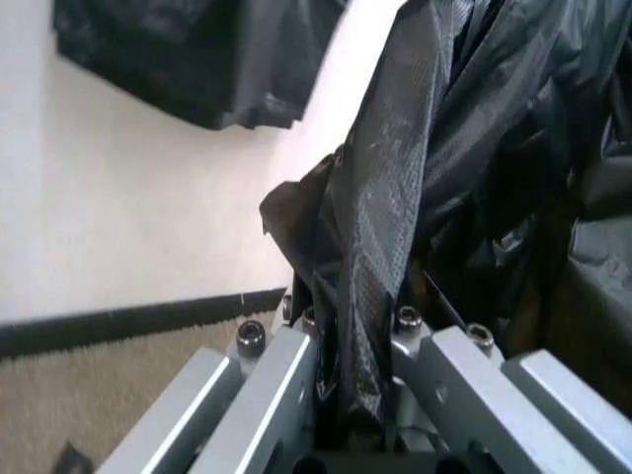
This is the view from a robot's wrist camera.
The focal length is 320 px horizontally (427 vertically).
So how far away from us is the spot at pixel 264,101 in this picture, in centimetres?

The distance from the camera to the spot at pixel 264,101 comes out to 36.7 centimeters.

Report the depth value at the spot at pixel 39,255. Measure in centimetres.

The camera depth at the spot at pixel 39,255 is 37.1 centimeters.

How much distance lies between the spot at pixel 39,255 and the spot at pixel 265,49, point to point, in centimetres?

The Euclidean distance from the spot at pixel 39,255 to the spot at pixel 265,49 measures 31.8 centimeters.

Given the spot at pixel 41,451 and the spot at pixel 345,111, return the one farther from the camera.

Measured from the camera, the farther of the spot at pixel 41,451 and the spot at pixel 345,111 is the spot at pixel 345,111.

Where along the depth axis is the spot at pixel 265,49, counting from the camera, in centimetres?

In this image, the depth of the spot at pixel 265,49 is roughly 31.6 centimeters.

